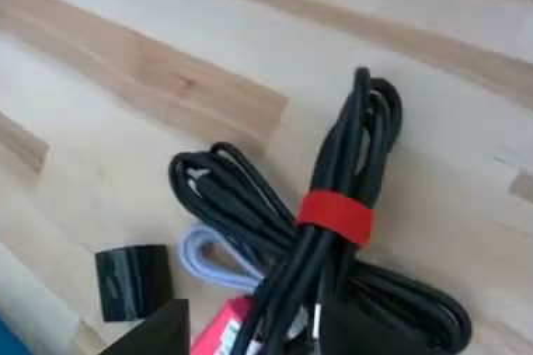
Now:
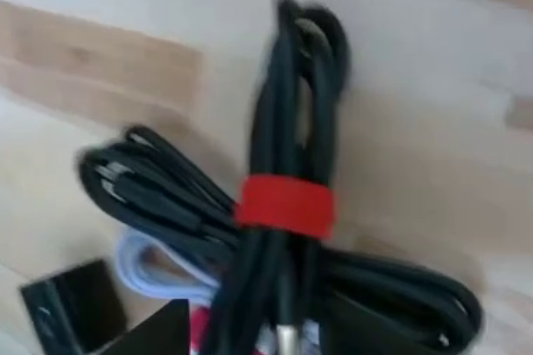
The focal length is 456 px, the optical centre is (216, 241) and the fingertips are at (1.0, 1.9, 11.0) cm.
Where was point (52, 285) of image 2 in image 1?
[124, 255]
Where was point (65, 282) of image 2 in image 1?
[135, 255]
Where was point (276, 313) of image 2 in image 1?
[314, 296]
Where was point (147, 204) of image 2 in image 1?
[222, 202]
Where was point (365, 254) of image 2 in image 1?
[387, 269]
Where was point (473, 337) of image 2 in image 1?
[461, 347]
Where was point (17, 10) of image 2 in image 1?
[147, 42]
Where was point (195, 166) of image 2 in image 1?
[265, 181]
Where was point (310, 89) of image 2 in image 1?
[369, 137]
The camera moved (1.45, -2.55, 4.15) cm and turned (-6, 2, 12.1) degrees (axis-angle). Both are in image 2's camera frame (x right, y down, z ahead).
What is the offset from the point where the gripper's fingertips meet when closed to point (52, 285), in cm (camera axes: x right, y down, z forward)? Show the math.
Match in image 1: (124, 255)
Lens distortion: small
With the camera's turn undone = (124, 255) rotated by (6, -2, -12.1) degrees = (107, 228)
Disparity in y = 228 - 285 = -57 px
Pixels from centre = 228 - 241 = -13 px
Depth = (focal length × move down - pixels from centre × move ahead) / disparity = (456 × (-2.55) - (-13) × 4.15) / (-57) = (-1162.8 - (-53.95)) / (-57) = -1108.85 / (-57) = 19.5 cm
Right of the camera = (x - centre x) × depth / focal length = (52 - 216) × 19.5 / 456 = -7.0 cm
Down from the camera = (y - centre y) × depth / focal length = (285 - 241) × 19.5 / 456 = 1.9 cm
From the fingertips = (right, down, depth) - fingertips = (-7.0, 1.9, 19.5) - (1.0, 1.9, 11.0) = (-8.0, 0.0, 8.5) cm
Between the fingers? no
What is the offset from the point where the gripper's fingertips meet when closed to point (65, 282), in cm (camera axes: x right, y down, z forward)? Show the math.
Match in image 1: (135, 255)
Lens distortion: small
With the camera's turn undone = (135, 255) rotated by (6, -2, -12.1) degrees = (118, 226)
Disparity in y = 226 - 282 = -56 px
Pixels from centre = 226 - 241 = -15 px
Depth = (focal length × move down - pixels from centre × move ahead) / disparity = (456 × (-2.55) - (-15) × 4.15) / (-56) = (-1162.8 - (-62.25)) / (-56) = -1100.55 / (-56) = 19.7 cm
Right of the camera = (x - centre x) × depth / focal length = (65 - 216) × 19.7 / 456 = -6.5 cm
Down from the camera = (y - centre y) × depth / focal length = (282 - 241) × 19.7 / 456 = 1.8 cm
From the fingertips = (right, down, depth) - fingertips = (-6.5, 1.8, 19.7) - (1.0, 1.9, 11.0) = (-7.5, -0.1, 8.7) cm
Between the fingers? no
